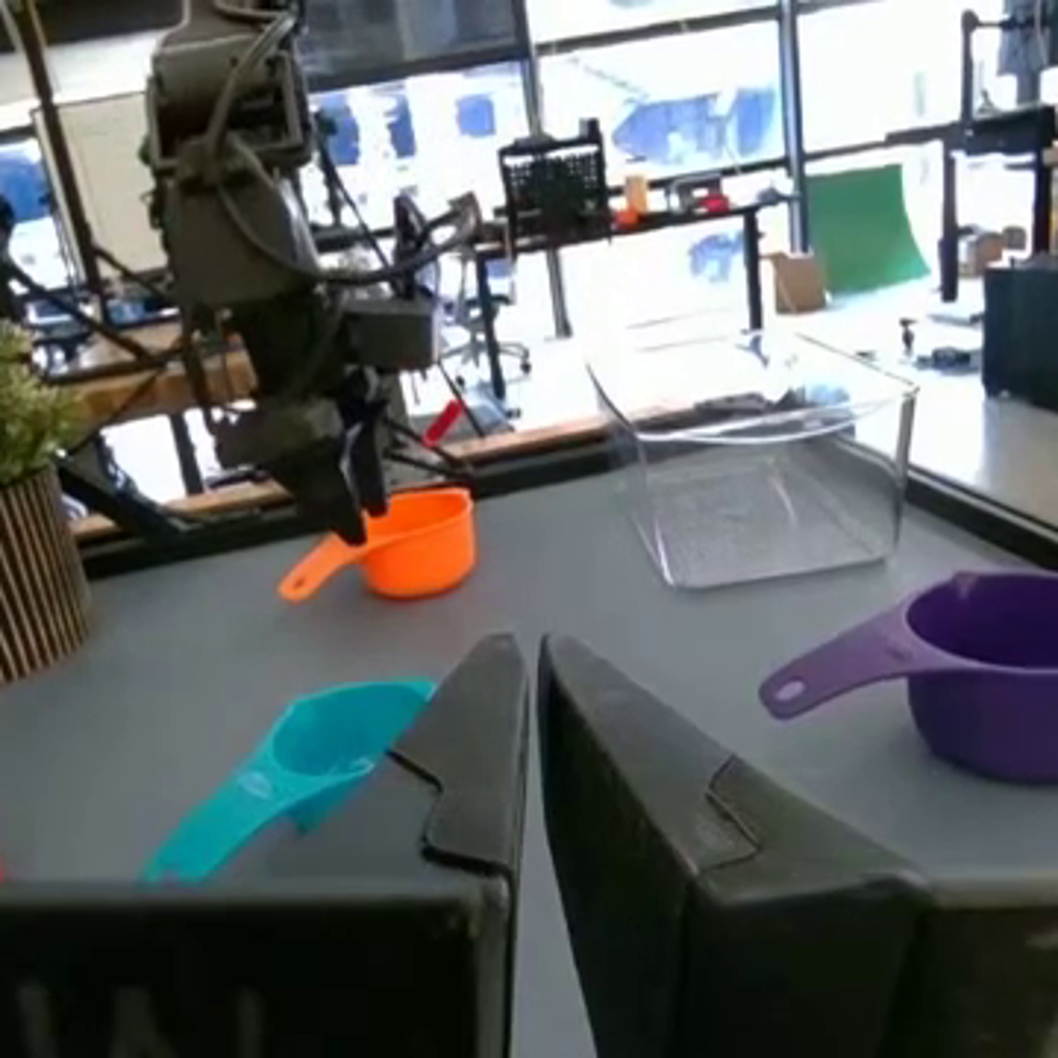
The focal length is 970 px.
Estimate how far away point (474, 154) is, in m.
4.16
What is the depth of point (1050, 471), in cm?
263.1
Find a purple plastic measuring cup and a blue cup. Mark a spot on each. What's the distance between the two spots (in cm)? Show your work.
Purple plastic measuring cup: pixel (1000, 630), depth ≈ 39.2 cm
Blue cup: pixel (321, 750), depth ≈ 38.9 cm
Difference in the image plane ≈ 28.1 cm
Depth difference = 39.2 − 38.9 = 0.3 cm
Straight-line distance = √(difference in the image plane² + depth difference²) = √(28.1² + 0.3²) = 28.1 cm
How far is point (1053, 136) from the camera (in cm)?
337.0
